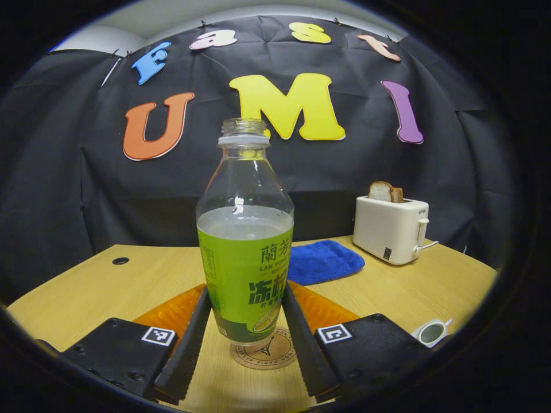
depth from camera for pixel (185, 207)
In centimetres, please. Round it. 50 centimetres
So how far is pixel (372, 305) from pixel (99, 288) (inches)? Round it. 20 inches
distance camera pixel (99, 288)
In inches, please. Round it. 8 inches
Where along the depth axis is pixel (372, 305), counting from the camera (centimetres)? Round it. 23 centimetres
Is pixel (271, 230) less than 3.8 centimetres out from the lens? no
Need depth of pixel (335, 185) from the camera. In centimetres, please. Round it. 51 centimetres
